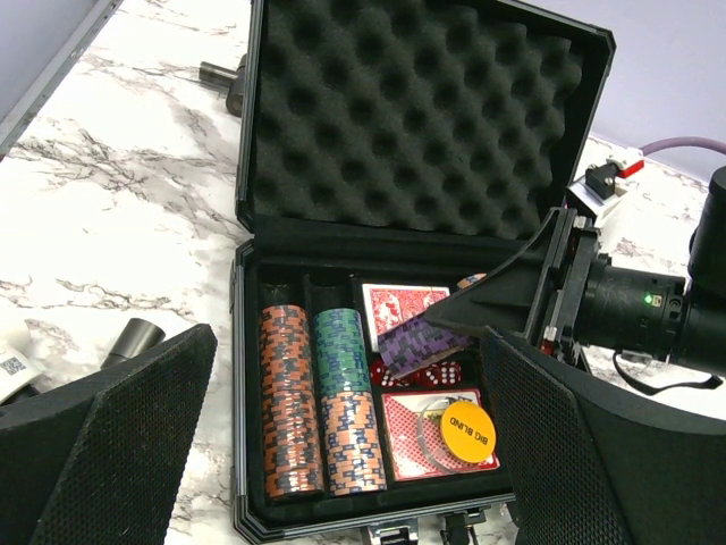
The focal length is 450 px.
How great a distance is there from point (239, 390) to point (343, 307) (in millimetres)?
127

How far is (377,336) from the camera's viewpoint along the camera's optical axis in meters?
0.382

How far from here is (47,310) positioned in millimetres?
325

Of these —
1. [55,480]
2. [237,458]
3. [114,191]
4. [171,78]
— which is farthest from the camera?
[171,78]

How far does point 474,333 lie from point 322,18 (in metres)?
0.260

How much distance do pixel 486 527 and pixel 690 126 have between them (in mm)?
760

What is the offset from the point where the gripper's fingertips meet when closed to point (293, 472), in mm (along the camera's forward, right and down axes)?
(135, -41, 106)

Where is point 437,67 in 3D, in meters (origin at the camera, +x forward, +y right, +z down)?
(0.377, 0.060, -0.179)

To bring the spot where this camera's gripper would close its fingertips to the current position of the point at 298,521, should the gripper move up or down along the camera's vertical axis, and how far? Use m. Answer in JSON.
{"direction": "down", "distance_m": 0.131}

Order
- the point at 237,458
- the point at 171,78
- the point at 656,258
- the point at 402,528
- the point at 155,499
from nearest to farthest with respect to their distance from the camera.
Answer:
the point at 155,499 < the point at 237,458 < the point at 402,528 < the point at 171,78 < the point at 656,258

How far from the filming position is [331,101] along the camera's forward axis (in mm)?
359

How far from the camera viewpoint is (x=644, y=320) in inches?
10.67

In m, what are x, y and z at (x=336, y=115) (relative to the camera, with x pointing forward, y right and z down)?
(0.364, -0.025, -0.133)

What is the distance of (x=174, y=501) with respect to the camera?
0.382ft

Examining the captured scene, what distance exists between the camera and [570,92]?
0.424 meters

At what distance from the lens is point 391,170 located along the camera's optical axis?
0.397 m

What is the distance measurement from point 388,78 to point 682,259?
1.841 feet

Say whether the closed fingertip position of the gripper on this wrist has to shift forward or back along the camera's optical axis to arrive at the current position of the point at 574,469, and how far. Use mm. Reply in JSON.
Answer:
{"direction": "back", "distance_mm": 67}

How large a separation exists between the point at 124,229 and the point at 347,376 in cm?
22.9

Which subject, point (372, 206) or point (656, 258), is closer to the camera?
point (372, 206)

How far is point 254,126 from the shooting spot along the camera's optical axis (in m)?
0.342

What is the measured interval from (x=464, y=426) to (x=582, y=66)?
13.64 inches

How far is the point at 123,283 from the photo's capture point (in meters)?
0.355

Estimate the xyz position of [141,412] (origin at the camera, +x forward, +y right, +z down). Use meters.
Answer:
(0.099, -0.051, 0.030)

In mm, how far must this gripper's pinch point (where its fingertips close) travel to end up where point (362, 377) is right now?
196

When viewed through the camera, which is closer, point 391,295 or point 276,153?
point 276,153
